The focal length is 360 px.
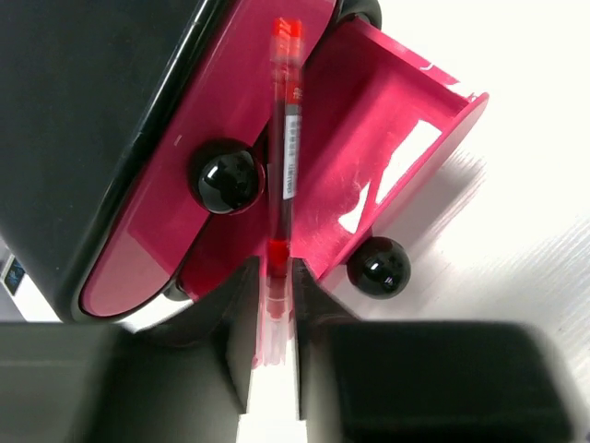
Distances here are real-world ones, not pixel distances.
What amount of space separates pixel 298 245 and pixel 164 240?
0.070 metres

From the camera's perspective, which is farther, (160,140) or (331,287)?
(331,287)

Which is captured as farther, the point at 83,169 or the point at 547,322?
the point at 547,322

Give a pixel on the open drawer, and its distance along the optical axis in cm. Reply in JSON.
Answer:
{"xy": [378, 266], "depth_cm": 16.8}

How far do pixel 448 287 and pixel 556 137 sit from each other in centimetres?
11.5

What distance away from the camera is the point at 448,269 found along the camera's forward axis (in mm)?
248

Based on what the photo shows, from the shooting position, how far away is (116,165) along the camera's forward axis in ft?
0.406

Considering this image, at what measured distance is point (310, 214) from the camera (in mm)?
200

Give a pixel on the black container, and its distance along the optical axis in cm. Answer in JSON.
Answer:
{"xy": [84, 121], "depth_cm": 13.0}

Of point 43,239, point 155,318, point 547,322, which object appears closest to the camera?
point 43,239

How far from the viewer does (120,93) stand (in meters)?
0.122

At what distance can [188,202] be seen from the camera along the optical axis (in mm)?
157

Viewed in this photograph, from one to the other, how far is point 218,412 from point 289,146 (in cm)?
8.0

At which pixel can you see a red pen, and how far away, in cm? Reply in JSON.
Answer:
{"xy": [288, 121], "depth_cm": 11.5}

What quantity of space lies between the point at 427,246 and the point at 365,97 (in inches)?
4.62

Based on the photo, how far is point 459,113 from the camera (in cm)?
14.2

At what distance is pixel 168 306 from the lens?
359mm

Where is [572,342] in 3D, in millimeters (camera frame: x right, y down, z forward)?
(174, 72, 219)

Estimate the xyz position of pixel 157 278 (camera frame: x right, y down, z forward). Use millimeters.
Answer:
(-64, 26, 178)

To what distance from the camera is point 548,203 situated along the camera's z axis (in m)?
0.222
